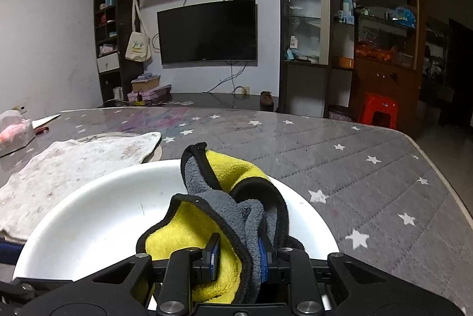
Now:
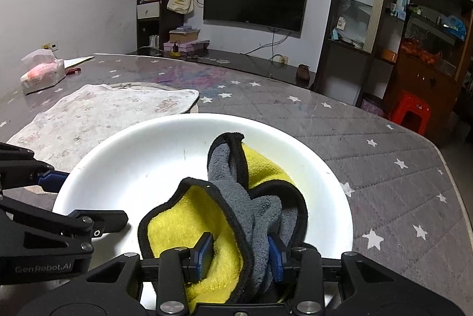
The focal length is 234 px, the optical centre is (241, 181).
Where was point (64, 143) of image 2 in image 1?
[38, 200]
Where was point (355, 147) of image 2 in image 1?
[322, 154]
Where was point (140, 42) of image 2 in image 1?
[105, 95]
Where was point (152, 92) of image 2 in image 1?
[116, 141]
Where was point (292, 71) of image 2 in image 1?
[255, 99]
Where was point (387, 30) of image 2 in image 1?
[340, 38]
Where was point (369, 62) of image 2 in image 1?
[328, 73]
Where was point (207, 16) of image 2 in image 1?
[166, 60]
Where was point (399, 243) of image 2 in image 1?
[387, 235]
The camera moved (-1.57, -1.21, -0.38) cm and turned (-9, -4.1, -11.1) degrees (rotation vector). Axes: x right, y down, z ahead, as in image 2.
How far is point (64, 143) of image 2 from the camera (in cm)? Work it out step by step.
Same point in image 1: (38, 200)
Lens distortion: too large to triangulate
Estimated depth ≈ 25.4 cm
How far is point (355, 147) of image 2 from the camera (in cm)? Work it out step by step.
Same point in image 1: (322, 154)
Lens distortion: too large to triangulate
Estimated depth ≈ 31.2 cm
